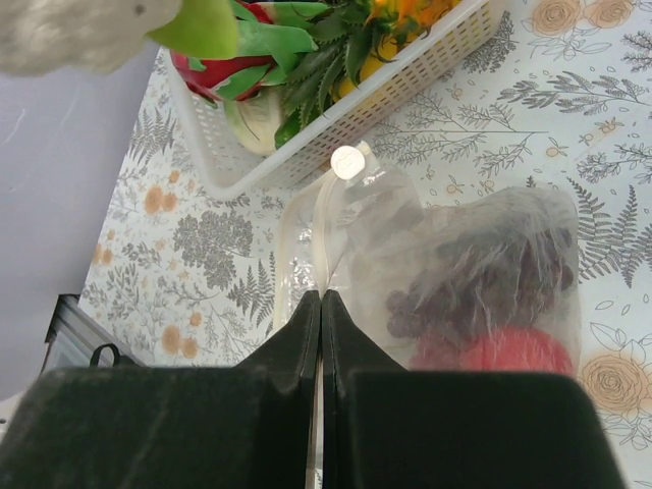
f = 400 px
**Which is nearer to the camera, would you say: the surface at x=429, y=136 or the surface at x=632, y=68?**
the surface at x=632, y=68

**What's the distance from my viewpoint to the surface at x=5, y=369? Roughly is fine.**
69 cm

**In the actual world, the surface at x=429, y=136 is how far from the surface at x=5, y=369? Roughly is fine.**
80 cm

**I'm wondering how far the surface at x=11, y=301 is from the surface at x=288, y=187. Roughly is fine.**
54 cm

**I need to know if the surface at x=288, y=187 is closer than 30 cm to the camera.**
no

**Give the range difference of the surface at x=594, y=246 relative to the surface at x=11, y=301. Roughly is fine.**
-35 cm

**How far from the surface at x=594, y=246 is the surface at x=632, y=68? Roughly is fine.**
15 cm

